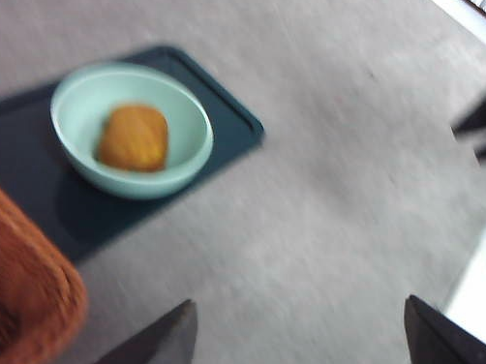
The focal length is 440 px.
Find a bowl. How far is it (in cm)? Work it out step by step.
Position in the image: (87, 95)
Edges: (105, 64), (163, 196)
Size in the image = sqrt((163 - 105)^2 + (196 - 64)^2) = 144 px
Physical size ≈ 12.7 cm
Distance from the camera = focal length * physical size / size in the image = 440 * 12.7 / 144 = 38.8 cm
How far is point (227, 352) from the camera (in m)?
0.341
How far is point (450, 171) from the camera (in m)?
0.595
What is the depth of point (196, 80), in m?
0.498
